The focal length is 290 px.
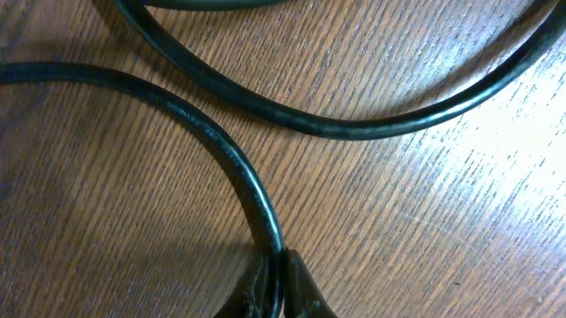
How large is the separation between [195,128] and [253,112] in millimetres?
20

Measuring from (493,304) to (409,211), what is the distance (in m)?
0.05

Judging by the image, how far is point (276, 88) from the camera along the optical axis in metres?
0.09

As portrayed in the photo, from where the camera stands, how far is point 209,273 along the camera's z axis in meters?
0.10

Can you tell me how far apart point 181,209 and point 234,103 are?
1.58 inches

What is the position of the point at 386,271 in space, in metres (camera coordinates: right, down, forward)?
(0.037, 0.040, 0.100)

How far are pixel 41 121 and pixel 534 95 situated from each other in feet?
0.52

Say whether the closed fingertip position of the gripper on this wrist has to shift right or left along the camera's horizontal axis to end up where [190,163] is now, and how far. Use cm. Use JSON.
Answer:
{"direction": "left", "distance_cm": 2.9}

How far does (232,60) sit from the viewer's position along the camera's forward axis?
90 millimetres

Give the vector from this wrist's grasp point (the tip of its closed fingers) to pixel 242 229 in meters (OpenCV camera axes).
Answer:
(-0.013, -0.011, 0.002)

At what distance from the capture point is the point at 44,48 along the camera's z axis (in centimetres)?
8.8

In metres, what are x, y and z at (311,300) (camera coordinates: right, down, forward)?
(0.007, 0.030, 0.061)

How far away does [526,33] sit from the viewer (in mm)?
89

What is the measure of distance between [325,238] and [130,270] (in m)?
0.07

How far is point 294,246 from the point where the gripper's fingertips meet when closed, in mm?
8

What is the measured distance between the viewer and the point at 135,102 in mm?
91

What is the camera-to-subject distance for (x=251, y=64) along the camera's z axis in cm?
9.0

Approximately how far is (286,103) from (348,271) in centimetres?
6.2

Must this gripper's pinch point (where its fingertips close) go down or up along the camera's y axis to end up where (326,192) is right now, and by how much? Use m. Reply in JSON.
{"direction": "up", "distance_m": 0.024}

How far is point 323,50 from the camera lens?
9.0 cm

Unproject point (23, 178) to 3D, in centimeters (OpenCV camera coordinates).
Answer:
(-8.5, 0.7, 9.4)

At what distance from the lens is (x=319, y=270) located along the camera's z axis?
0.10 meters
